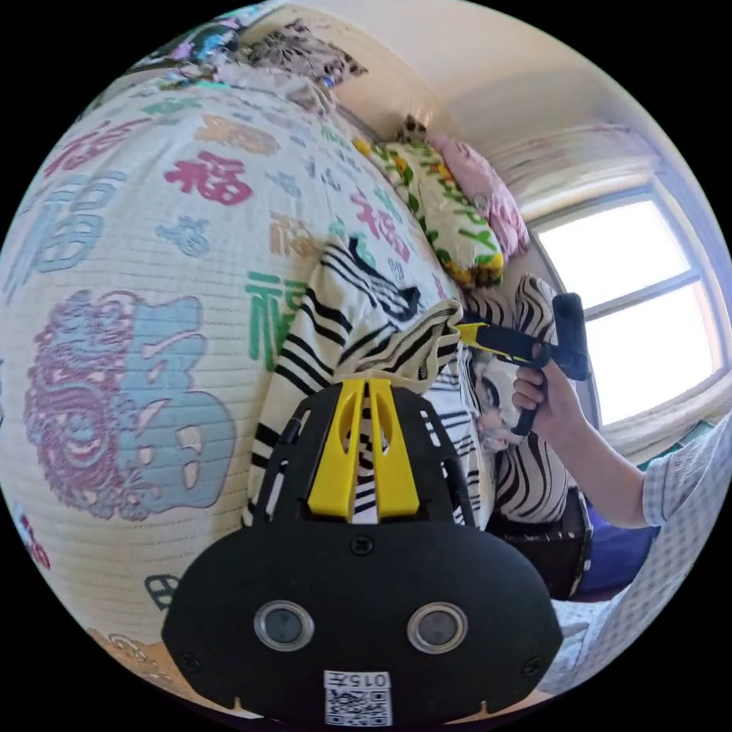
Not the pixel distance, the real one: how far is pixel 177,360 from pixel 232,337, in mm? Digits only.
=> 55
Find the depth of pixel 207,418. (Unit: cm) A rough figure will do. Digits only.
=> 14
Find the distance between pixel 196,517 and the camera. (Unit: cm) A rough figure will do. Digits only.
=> 11
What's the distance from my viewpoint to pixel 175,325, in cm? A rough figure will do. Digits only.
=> 14
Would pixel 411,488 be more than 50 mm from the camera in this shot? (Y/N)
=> Y
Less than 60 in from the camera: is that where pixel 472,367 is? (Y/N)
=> Y
